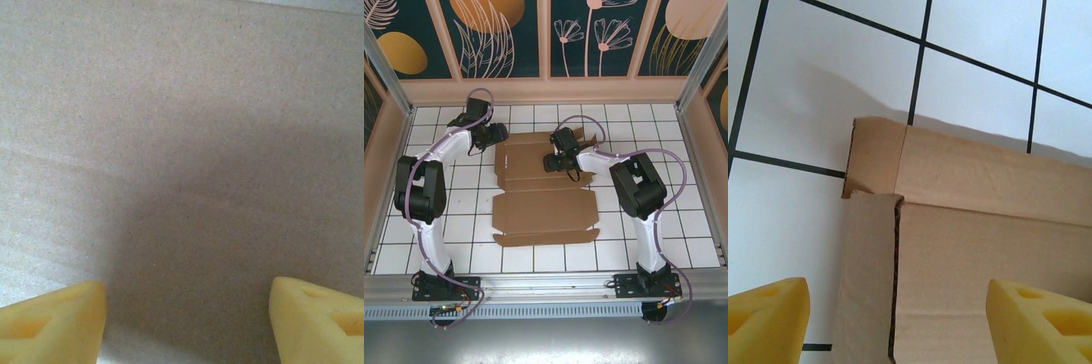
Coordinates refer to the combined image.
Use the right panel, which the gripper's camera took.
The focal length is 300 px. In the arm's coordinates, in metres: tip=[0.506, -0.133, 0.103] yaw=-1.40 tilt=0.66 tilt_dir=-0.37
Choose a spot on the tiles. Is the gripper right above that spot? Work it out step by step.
Tiles: pixel (805, 99)
Going straight down, the gripper lands at: (843, 256)
Gap right in the image ~ -0.023 m
Gap up in the image ~ 0.091 m
Image right, in the arm's axes = (cos(yaw), sin(yaw)) = (cos(-1.40), sin(-1.40)) = (0.170, -0.985)
Image up, in the arm's axes = (-sin(yaw), cos(yaw)) = (0.985, 0.170)
Move = gap right * image right + gap up * image up = -0.023 * (0.170, -0.985) + 0.091 * (0.985, 0.170) = (0.086, 0.038) m
New position = tip + move = (0.506, -0.133) + (0.086, 0.038) = (0.592, -0.095) m
Distance to move = sqrt(0.086**2 + 0.038**2) = 0.094 m
Lined up (within 0.02 m)? 0.094 >= 0.02, so no
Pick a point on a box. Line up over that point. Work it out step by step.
Box: pixel (1008, 251)
Going straight down, the gripper lands at: (843, 256)
Gap right in the image ~ 0.122 m
Gap up in the image ~ -0.004 m
Image right, in the arm's axes = (cos(yaw), sin(yaw)) = (cos(-1.40), sin(-1.40)) = (0.170, -0.985)
Image up, in the arm's axes = (-sin(yaw), cos(yaw)) = (0.985, 0.170)
Move = gap right * image right + gap up * image up = 0.122 * (0.170, -0.985) + (-0.004) * (0.985, 0.170) = (0.017, -0.121) m
New position = tip + move = (0.506, -0.133) + (0.017, -0.121) = (0.523, -0.254) m
Distance to move = sqrt(0.017**2 + (-0.121)**2) = 0.122 m
Already lined up (within 0.02 m)? 0.122 >= 0.02, so no
